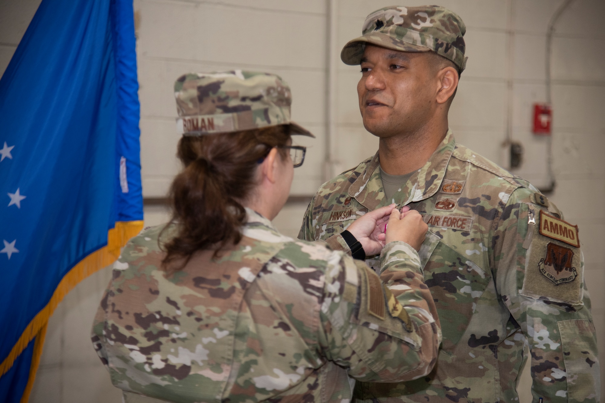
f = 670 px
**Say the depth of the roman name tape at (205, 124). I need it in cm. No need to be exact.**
approximately 110 cm

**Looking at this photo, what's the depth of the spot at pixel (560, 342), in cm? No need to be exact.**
approximately 134 cm

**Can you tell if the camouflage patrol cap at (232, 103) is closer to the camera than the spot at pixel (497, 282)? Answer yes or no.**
yes

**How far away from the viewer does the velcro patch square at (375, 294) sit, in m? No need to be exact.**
approximately 1.08 m

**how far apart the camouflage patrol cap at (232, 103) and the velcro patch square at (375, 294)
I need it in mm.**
approximately 391 mm

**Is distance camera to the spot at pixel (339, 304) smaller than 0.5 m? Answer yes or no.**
no

